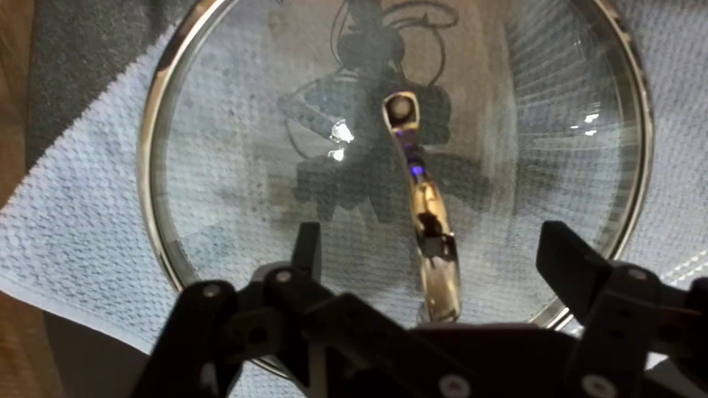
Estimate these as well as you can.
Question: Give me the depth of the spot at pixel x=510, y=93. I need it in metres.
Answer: 0.190 metres.

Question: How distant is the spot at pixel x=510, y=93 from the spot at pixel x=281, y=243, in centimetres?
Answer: 13.4 centimetres.

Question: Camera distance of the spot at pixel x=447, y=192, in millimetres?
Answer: 207 millimetres.

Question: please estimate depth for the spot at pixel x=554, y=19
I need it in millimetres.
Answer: 179 millimetres.

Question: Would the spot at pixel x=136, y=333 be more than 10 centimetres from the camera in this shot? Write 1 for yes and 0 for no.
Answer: 1

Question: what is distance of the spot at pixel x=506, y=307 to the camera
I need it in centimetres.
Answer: 23.7 centimetres.

